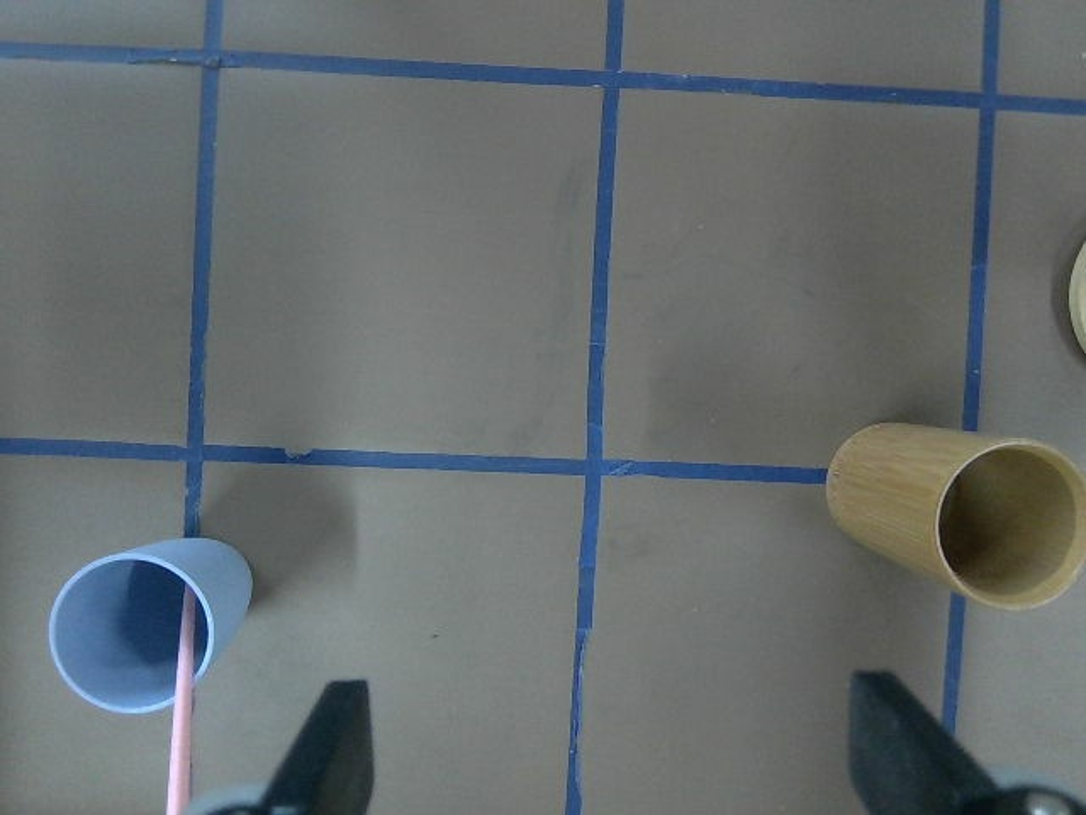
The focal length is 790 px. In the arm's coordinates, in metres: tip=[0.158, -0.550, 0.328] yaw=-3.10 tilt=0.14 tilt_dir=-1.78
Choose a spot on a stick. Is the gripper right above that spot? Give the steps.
Stick: pixel (179, 790)
Going straight down, the gripper lands at: (550, 512)
Error right in the picture ≈ -0.193 m
Error up in the picture ≈ -0.125 m
Picture right, in the arm's axes = (cos(yaw), sin(yaw)) = (cos(-3.10), sin(-3.10)) = (-0.999, -0.042)
Picture up, in the arm's axes = (-sin(yaw), cos(yaw)) = (0.042, -0.999)
Move = error right × picture right + error up × picture up = -0.193 × (-0.999, -0.042) + (-0.125) × (0.042, -0.999) = (0.188, 0.133) m
New position = tip + move = (0.158, -0.550) + (0.188, 0.133) = (0.346, -0.417) m
Distance to move = √(0.188² + 0.133²) = 0.230 m
Lined up (within 0.02 m)? 0.230 ≥ 0.02, so no
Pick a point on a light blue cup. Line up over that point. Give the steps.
Light blue cup: pixel (114, 620)
Going straight down, the gripper lands at: (550, 512)
Error right in the picture ≈ -0.242 m
Error up in the picture ≈ -0.047 m
Picture right, in the arm's axes = (cos(yaw), sin(yaw)) = (cos(-3.10), sin(-3.10)) = (-0.999, -0.042)
Picture up, in the arm's axes = (-sin(yaw), cos(yaw)) = (0.042, -0.999)
Move = error right × picture right + error up × picture up = -0.242 × (-0.999, -0.042) + (-0.047) × (0.042, -0.999) = (0.240, 0.057) m
New position = tip + move = (0.158, -0.550) + (0.240, 0.057) = (0.398, -0.493) m
Distance to move = √(0.240² + 0.057²) = 0.247 m
Lined up to begin with (within 0.02 m)? 0.247 ≥ 0.02, so no
